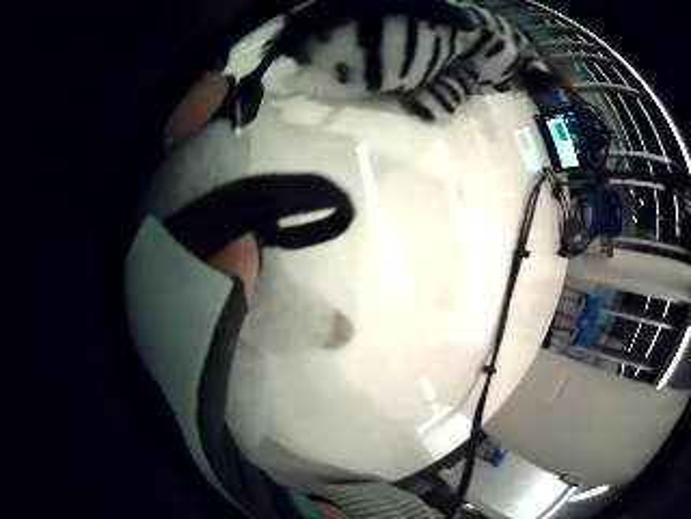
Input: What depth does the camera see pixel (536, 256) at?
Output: ~18.0 cm
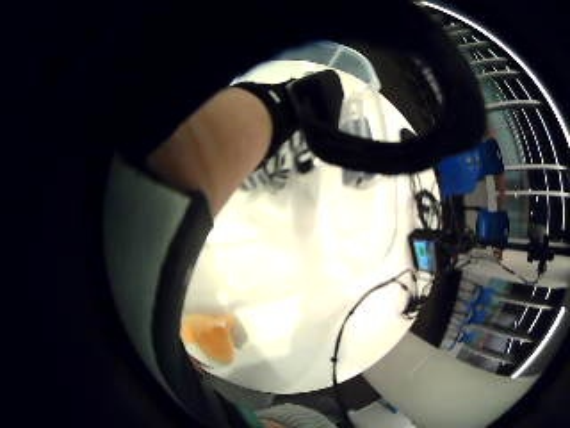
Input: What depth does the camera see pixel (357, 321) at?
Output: ~28.1 cm
